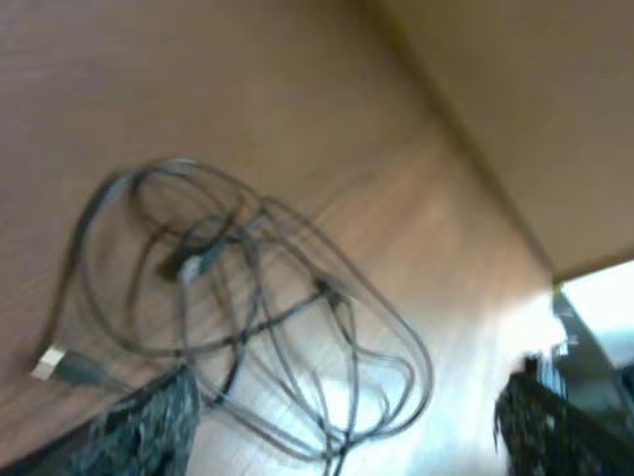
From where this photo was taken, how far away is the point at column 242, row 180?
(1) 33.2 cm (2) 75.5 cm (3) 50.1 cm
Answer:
(1)
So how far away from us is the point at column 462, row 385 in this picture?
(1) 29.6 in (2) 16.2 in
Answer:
(2)
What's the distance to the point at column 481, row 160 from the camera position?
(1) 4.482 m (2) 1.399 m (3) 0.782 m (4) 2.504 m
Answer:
(3)
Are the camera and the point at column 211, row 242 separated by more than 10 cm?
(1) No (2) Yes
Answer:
(2)
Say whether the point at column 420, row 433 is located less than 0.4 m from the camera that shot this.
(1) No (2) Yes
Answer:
(2)
